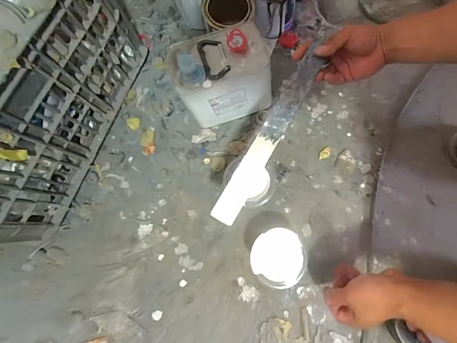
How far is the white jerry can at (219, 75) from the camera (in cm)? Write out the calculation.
Endpoints: (172, 83), (271, 50)
Actual size ≈ 20.9 cm
Apparent size = √((271 − 172)² + (83 − 50)²) = 104 px
Focal length ≈ 290 px
Depth = focal length × actual size ÷ apparent size = 290 × 20.9 ÷ 104 = 58.3 cm
